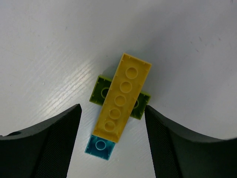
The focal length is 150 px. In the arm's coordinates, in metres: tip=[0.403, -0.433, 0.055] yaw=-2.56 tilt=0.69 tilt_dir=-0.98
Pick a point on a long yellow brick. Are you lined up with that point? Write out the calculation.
Long yellow brick: pixel (121, 97)
Going straight down, the gripper lands at: (112, 107)
Gap right in the picture ≈ 0.010 m
Gap up in the picture ≈ 0.013 m
Picture right, in the arm's axes = (cos(yaw), sin(yaw)) = (cos(-2.56), sin(-2.56)) = (-0.836, -0.549)
Picture up, in the arm's axes = (-sin(yaw), cos(yaw)) = (0.549, -0.836)
Move = gap right × picture right + gap up × picture up = 0.010 × (-0.836, -0.549) + 0.013 × (0.549, -0.836) = (-0.001, -0.016) m
New position = tip + move = (0.403, -0.433) + (-0.001, -0.016) = (0.402, -0.449) m
Length of the move = √((-0.001)² + (-0.016)²) = 0.016 m
Lined up (within 0.02 m)? 0.016 < 0.02, so yes
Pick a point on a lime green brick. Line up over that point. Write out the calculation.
Lime green brick: pixel (99, 91)
Going straight down, the gripper lands at: (112, 107)
Gap right in the picture ≈ -0.015 m
Gap up in the picture ≈ 0.013 m
Picture right, in the arm's axes = (cos(yaw), sin(yaw)) = (cos(-2.56), sin(-2.56)) = (-0.836, -0.549)
Picture up, in the arm's axes = (-sin(yaw), cos(yaw)) = (0.549, -0.836)
Move = gap right × picture right + gap up × picture up = -0.015 × (-0.836, -0.549) + 0.013 × (0.549, -0.836) = (0.020, -0.003) m
New position = tip + move = (0.403, -0.433) + (0.020, -0.003) = (0.423, -0.436) m
Length of the move = √(0.020² + (-0.003)²) = 0.02022 m
Lined up before the move (within 0.02 m)? 0.02022 ≥ 0.02, so no
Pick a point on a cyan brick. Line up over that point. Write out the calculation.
Cyan brick: pixel (99, 146)
Going straight down, the gripper lands at: (112, 107)
Gap right in the picture ≈ -0.016 m
Gap up in the picture ≈ -0.050 m
Picture right, in the arm's axes = (cos(yaw), sin(yaw)) = (cos(-2.56), sin(-2.56)) = (-0.836, -0.549)
Picture up, in the arm's axes = (-sin(yaw), cos(yaw)) = (0.549, -0.836)
Move = gap right × picture right + gap up × picture up = -0.016 × (-0.836, -0.549) + (-0.050) × (0.549, -0.836) = (-0.014, 0.051) m
New position = tip + move = (0.403, -0.433) + (-0.014, 0.051) = (0.389, -0.382) m
Length of the move = √((-0.014)² + 0.051²) = 0.053 m
Lined up before the move (within 0.02 m)? 0.053 ≥ 0.02, so no
